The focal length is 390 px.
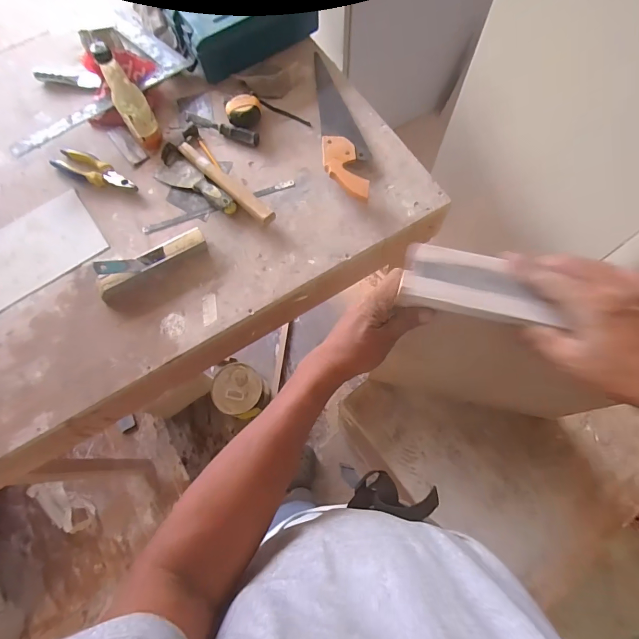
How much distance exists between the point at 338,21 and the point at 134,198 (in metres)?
0.846

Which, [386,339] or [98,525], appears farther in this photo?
[98,525]

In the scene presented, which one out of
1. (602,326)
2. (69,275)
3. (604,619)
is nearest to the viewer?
(602,326)

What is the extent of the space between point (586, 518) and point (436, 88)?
1.389 m

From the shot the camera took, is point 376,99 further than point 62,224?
Yes

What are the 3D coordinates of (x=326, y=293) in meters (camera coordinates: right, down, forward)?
(0.014, -0.050, 0.757)

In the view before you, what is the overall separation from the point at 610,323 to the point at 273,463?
324mm

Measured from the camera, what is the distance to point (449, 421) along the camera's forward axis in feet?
2.565

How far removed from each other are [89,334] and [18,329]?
129 millimetres

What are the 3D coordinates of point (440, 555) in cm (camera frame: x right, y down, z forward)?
(9.8, 19.2, 31.3)

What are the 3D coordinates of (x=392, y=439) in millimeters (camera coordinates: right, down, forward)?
(148, 242, 778)

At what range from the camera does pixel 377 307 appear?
42.6 cm

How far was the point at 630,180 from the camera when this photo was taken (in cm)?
70.1

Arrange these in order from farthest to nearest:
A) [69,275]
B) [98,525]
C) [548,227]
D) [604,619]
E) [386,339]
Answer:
[98,525]
[604,619]
[548,227]
[69,275]
[386,339]

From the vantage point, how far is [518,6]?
0.711 meters

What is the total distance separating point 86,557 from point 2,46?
143.4 centimetres

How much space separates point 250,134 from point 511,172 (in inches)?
23.47

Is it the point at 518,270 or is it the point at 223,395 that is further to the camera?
the point at 223,395

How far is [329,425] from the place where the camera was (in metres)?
1.407

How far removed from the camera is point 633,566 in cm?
109.2

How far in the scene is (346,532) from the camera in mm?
345

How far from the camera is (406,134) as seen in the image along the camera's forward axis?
1489 mm

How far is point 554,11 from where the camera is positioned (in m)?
0.682
